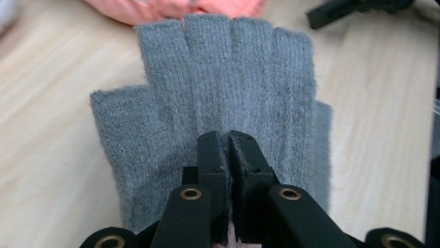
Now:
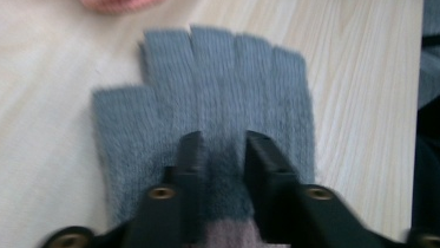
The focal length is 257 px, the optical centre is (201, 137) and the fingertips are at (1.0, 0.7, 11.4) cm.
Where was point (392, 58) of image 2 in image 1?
[408, 110]
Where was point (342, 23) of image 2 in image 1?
[368, 78]
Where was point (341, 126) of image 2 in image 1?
[366, 160]
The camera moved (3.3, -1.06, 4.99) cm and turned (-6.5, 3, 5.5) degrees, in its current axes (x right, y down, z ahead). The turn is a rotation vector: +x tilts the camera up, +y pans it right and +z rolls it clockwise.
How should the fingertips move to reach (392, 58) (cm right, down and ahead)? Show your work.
Same point in image 1: (408, 110)
Lens distortion: small
Corrected for the turn = (408, 110) rotated by (6.5, -3, -5.5) degrees = (386, 63)
Parallax in x = 386 - 392 = -6 px, too small to triangulate
Depth ~ 18.9 cm
Right of the camera ~ 14.2 cm
Down from the camera ~ -5.9 cm
Offset = (right, down, depth) - fingertips = (14.2, -5.9, 18.9) - (1.0, 0.7, 11.4) = (13.2, -6.6, 7.5) cm
Between the fingers? no
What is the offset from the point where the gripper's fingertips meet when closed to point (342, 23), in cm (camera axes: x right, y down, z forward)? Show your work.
Same point in image 1: (368, 78)
Lens distortion: small, but the parallax is too slight for a reliable depth
Depth ~ 19.1 cm
Right of the camera ~ 10.6 cm
Down from the camera ~ -8.6 cm
Offset = (right, down, depth) - fingertips = (10.6, -8.6, 19.1) - (1.0, 0.7, 11.4) = (9.6, -9.3, 7.7) cm
Between the fingers? no
